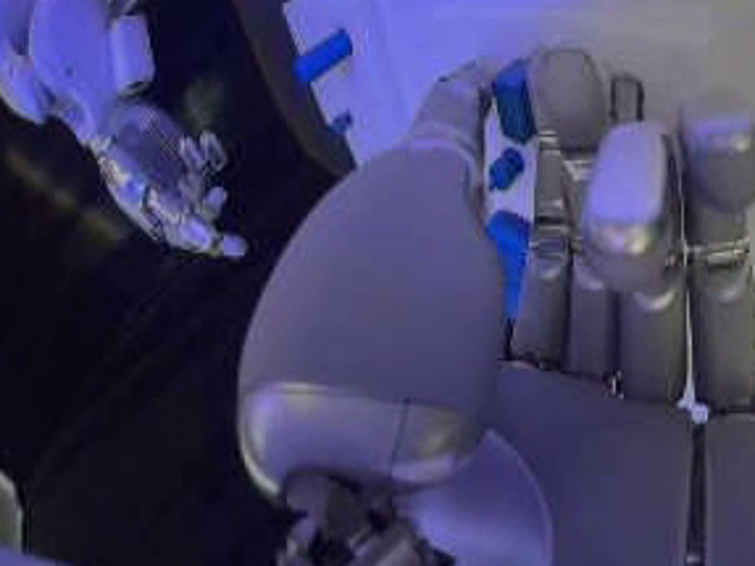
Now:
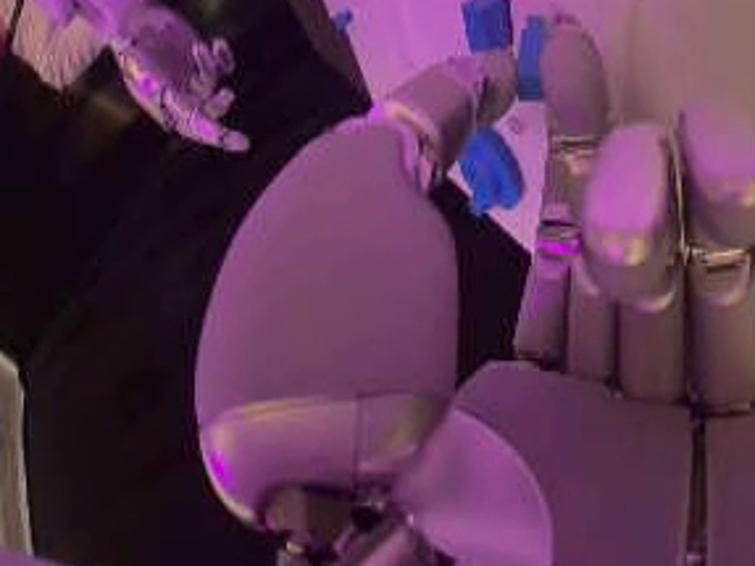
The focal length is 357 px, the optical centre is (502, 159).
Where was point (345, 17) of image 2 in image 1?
[344, 120]
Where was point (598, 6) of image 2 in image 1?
[664, 61]
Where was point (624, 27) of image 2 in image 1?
[696, 79]
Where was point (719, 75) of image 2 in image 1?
out of view
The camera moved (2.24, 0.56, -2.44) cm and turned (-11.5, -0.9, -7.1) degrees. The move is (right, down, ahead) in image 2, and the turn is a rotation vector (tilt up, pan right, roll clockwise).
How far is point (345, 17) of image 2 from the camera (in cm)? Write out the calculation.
In image 1: (344, 120)
Lens distortion: too large to triangulate
Depth: about 28.7 cm
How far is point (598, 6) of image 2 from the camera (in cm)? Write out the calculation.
In image 1: (664, 61)
Lens distortion: too large to triangulate
Depth: about 12.3 cm
